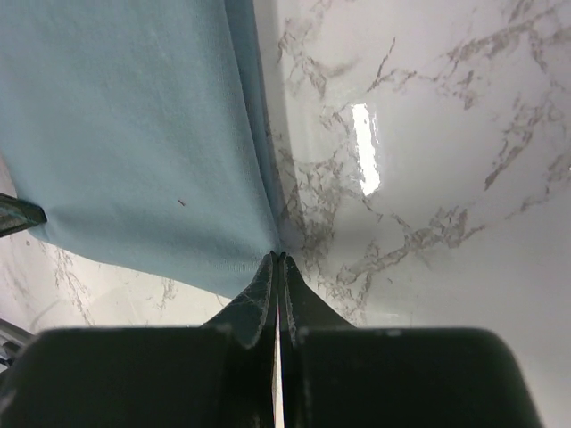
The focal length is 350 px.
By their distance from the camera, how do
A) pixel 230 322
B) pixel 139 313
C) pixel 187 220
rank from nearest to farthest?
pixel 230 322
pixel 187 220
pixel 139 313

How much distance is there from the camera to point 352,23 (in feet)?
0.361

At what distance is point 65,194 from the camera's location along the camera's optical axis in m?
0.253

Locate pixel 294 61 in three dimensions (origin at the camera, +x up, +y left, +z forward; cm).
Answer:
(5.5, -0.4, 12.6)

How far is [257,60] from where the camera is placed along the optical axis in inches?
5.26

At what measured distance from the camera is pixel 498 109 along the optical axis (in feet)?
0.316

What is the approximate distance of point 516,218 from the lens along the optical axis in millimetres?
103

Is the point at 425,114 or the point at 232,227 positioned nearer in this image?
the point at 425,114

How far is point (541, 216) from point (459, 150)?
0.096 feet

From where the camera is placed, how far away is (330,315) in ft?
0.277

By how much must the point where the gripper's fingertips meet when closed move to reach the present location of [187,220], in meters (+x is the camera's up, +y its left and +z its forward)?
(0.018, 0.049, 0.036)

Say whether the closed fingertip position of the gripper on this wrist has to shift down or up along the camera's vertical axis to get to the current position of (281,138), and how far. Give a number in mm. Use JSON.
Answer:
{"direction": "up", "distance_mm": 51}

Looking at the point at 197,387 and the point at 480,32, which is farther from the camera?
the point at 480,32

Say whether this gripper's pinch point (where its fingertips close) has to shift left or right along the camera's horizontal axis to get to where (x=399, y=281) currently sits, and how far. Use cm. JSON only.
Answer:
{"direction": "right", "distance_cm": 4.5}

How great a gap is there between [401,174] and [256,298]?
63mm

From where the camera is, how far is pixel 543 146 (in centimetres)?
9.3

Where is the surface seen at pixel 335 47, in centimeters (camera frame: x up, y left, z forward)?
(5.6, -1.7, 11.6)

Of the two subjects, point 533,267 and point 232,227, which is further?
point 232,227

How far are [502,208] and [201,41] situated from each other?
12.3 centimetres

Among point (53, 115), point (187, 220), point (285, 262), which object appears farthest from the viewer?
point (53, 115)

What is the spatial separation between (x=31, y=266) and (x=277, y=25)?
15.25 inches

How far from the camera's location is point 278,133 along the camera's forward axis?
0.458 feet

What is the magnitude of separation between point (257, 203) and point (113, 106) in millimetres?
101

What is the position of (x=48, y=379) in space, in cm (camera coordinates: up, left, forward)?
(-1.5, 2.1, 3.1)

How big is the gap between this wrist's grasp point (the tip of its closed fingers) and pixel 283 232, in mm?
15

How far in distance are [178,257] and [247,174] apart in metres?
0.078

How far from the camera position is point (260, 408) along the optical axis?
64 mm
